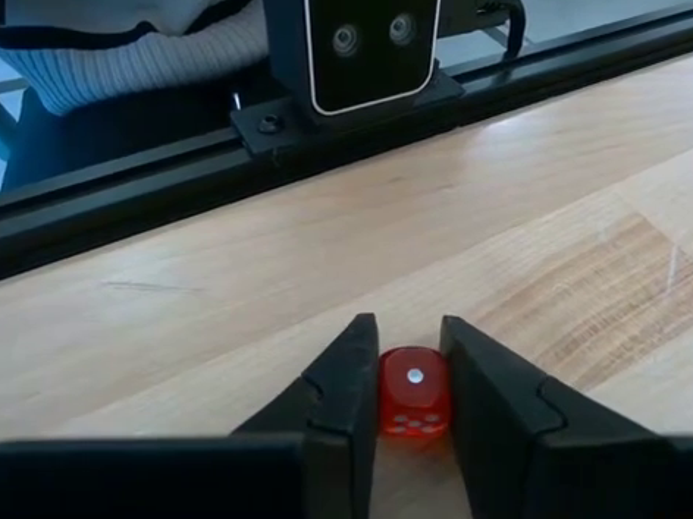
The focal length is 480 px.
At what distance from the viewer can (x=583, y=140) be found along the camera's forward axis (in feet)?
0.51

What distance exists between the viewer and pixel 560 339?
110mm

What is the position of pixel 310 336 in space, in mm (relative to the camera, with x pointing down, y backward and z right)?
(18, -110, -8)

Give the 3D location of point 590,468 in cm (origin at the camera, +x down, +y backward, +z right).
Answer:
(2.1, -4.7, 2.5)

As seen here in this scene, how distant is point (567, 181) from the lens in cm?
14.3

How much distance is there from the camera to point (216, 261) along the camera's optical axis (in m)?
0.12

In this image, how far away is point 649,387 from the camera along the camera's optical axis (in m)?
0.10

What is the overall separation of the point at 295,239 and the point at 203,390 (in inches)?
1.76

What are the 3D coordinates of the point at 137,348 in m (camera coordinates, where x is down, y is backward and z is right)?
(0.020, -0.110, -0.047)

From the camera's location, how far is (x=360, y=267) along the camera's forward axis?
122mm

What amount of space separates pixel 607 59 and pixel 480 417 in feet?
0.54

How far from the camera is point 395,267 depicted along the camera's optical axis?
0.402 feet

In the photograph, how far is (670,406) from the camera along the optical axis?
0.329 feet

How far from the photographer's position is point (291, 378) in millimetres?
104

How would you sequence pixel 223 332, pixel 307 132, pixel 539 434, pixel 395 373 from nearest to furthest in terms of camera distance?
pixel 539 434
pixel 395 373
pixel 223 332
pixel 307 132

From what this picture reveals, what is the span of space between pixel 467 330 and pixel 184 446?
6.9 centimetres

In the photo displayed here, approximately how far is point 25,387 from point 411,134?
0.12 metres

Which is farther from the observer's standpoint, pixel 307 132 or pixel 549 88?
pixel 549 88

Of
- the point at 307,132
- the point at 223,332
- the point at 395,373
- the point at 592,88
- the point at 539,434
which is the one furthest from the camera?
the point at 592,88

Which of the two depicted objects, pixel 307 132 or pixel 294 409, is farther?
pixel 307 132

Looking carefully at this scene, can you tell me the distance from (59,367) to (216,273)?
0.130 ft

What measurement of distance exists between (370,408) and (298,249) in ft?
0.18

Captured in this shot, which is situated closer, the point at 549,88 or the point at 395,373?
the point at 395,373
